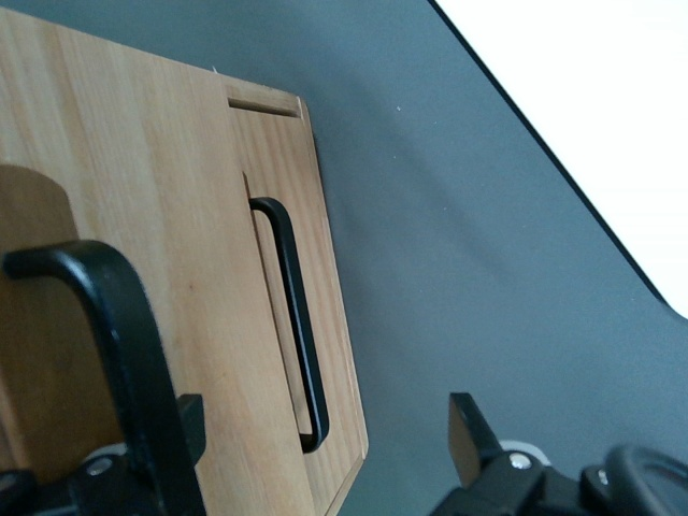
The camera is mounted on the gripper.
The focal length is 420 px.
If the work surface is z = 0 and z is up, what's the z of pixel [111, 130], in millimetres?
223 millimetres

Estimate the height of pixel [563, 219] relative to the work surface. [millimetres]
0 millimetres

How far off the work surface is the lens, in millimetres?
340 millimetres

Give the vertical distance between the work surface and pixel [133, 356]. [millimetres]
280 millimetres

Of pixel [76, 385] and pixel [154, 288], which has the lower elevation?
pixel [154, 288]

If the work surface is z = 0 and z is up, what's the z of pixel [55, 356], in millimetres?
274 millimetres

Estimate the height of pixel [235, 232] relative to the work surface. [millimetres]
162 millimetres

